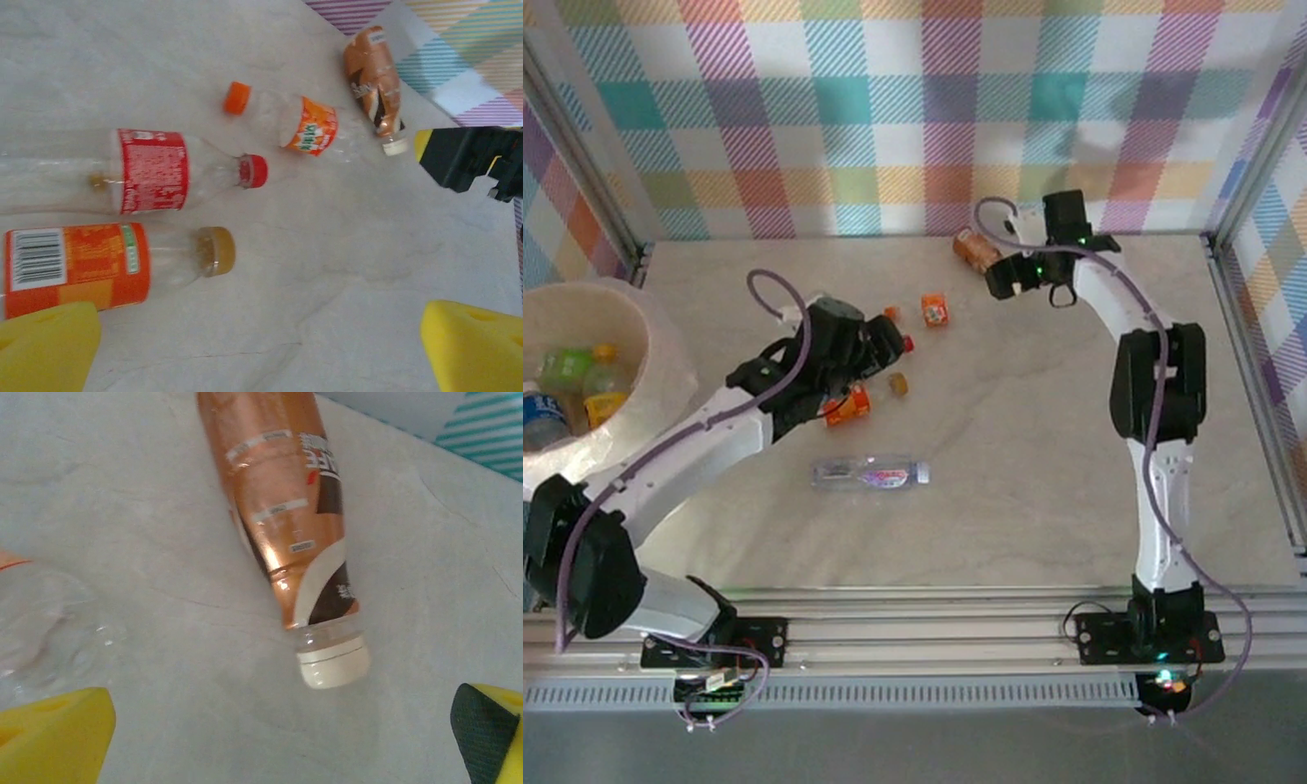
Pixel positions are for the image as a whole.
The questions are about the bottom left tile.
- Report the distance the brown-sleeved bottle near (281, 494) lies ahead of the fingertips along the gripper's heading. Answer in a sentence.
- Moving straight along its axis, the tool tip reaches the level of the brown-sleeved bottle near (281, 494) after 3.1 in.
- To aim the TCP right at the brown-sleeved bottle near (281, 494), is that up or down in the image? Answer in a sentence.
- To point straight at the brown-sleeved bottle near (281, 494), the robot's hand shifts in its camera picture up.
